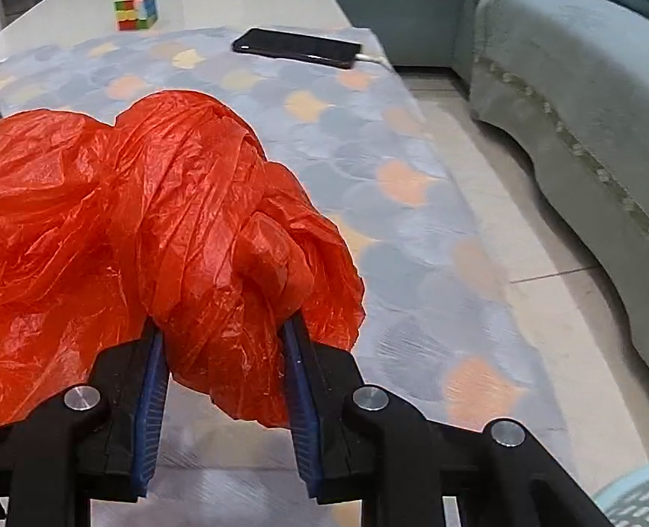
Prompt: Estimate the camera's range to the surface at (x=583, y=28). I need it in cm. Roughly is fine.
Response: approx. 76 cm

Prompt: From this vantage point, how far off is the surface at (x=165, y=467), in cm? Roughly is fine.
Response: approx. 20 cm

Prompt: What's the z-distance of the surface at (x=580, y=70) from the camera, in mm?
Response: approx. 771 mm

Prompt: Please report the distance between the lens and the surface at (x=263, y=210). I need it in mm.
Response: approx. 109 mm

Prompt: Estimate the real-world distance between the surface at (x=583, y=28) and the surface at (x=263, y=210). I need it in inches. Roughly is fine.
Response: approx. 39 in

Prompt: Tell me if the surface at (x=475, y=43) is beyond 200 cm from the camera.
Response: no

